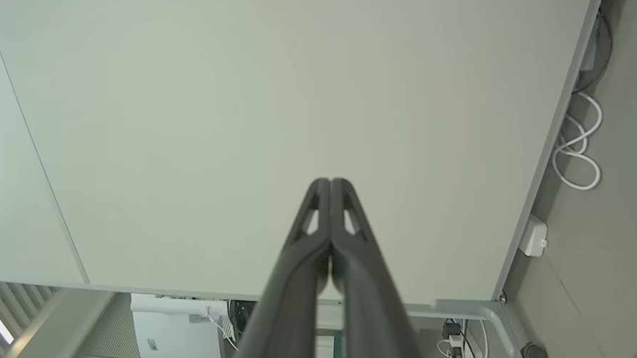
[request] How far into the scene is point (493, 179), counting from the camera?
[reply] It's roughly 76.9 cm from the lens.
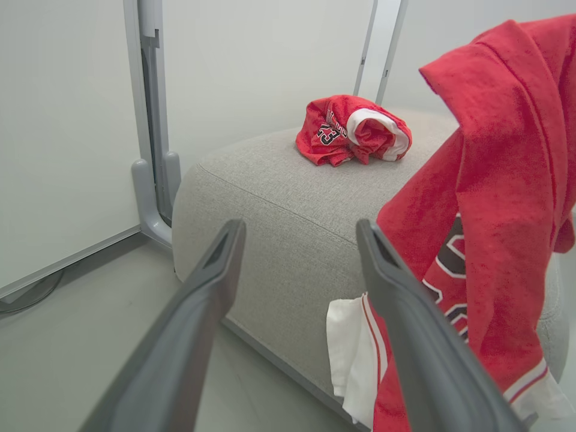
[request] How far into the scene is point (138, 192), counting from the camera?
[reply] It's roughly 68.9 cm from the lens.
